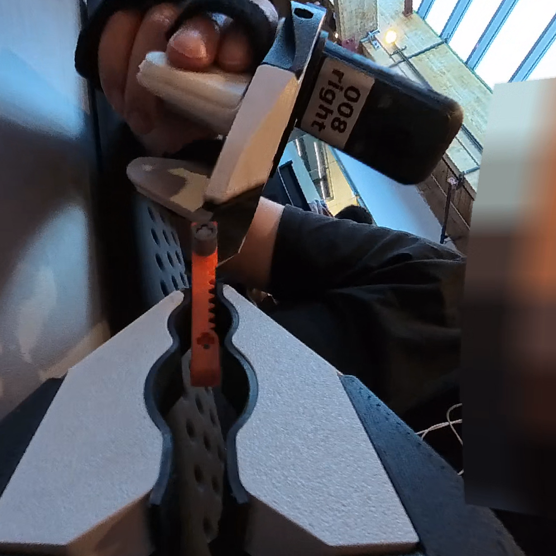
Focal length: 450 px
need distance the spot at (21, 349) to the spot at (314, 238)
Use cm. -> around 38.2 cm
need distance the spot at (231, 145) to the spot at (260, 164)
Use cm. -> around 1.4 cm
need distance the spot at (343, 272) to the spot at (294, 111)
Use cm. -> around 24.6 cm
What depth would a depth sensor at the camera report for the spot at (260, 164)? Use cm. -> around 15.7 cm
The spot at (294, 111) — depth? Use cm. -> around 26.0 cm
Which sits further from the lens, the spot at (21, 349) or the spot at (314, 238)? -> the spot at (314, 238)
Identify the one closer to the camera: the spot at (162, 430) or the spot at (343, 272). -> the spot at (162, 430)
